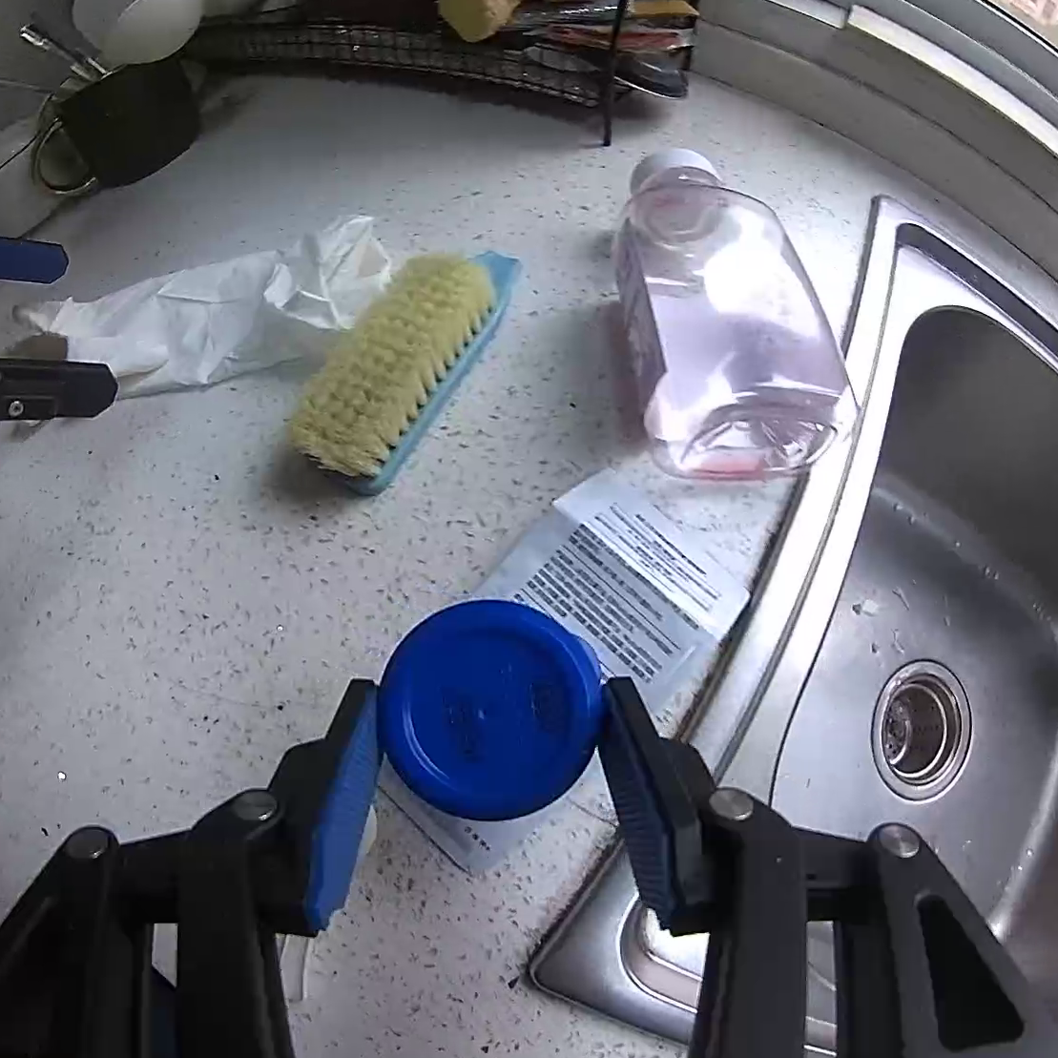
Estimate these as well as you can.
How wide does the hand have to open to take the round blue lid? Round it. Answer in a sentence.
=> To fit around the round blue lid, the fingers should spread 4 centimeters.
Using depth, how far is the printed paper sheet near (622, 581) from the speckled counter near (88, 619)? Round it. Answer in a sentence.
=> Measured point to point, the printed paper sheet and the speckled counter are 19 centimeters apart.
